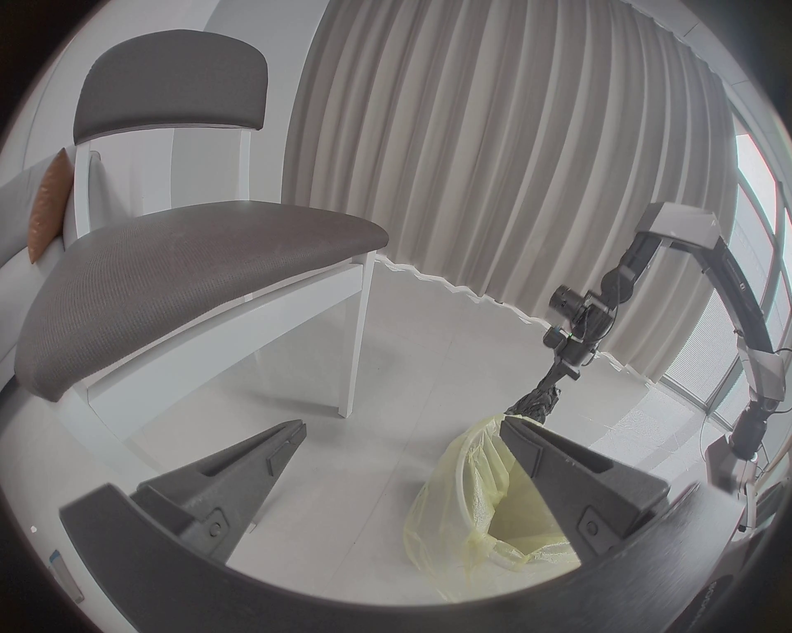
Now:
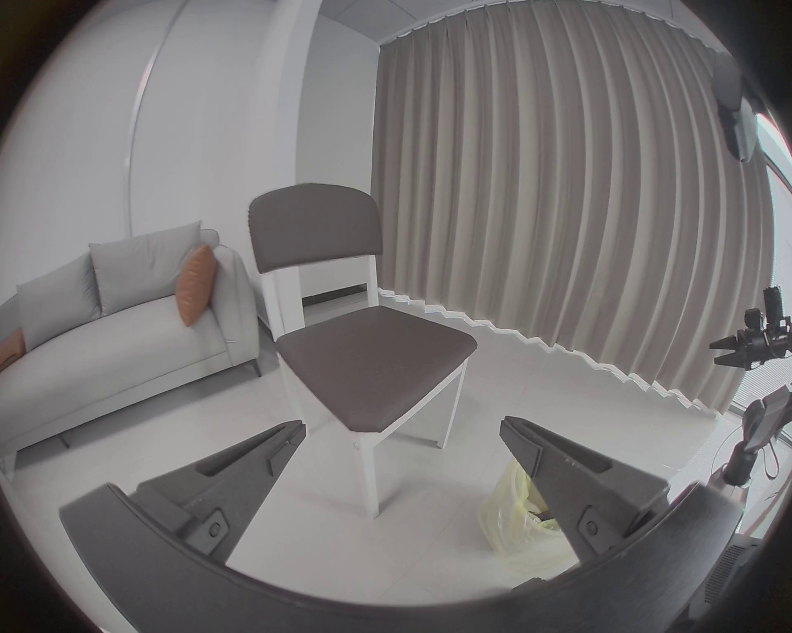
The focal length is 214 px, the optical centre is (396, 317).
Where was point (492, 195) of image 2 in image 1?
[431, 120]
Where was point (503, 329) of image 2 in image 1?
[428, 276]
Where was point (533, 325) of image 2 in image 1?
[461, 273]
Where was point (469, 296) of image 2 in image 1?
[392, 236]
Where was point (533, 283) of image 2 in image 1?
[466, 225]
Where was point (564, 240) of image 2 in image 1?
[507, 182]
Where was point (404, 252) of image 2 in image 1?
[320, 182]
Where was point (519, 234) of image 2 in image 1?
[456, 167]
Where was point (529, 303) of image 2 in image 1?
[459, 247]
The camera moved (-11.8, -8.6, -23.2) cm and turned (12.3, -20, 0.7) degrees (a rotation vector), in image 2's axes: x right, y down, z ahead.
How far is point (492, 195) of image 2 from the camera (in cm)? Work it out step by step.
Match in image 1: (431, 120)
Lens distortion: too large to triangulate
Estimated depth ≈ 130.3 cm
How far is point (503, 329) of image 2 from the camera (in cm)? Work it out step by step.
Match in image 1: (428, 276)
Lens distortion: small
Corrected for the turn = (428, 276) rotated by (-12.3, 20, -0.7) degrees = (511, 320)
Shift in y = 320 - 329 = -9 px, too small to triangulate
Estimated depth ≈ 155.0 cm
